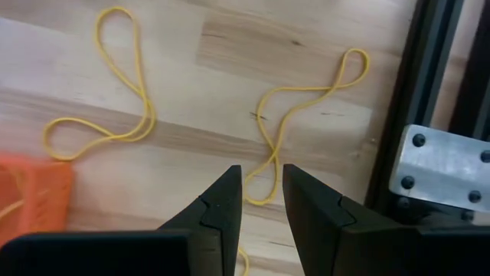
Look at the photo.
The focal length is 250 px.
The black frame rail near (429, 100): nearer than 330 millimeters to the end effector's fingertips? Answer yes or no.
Yes
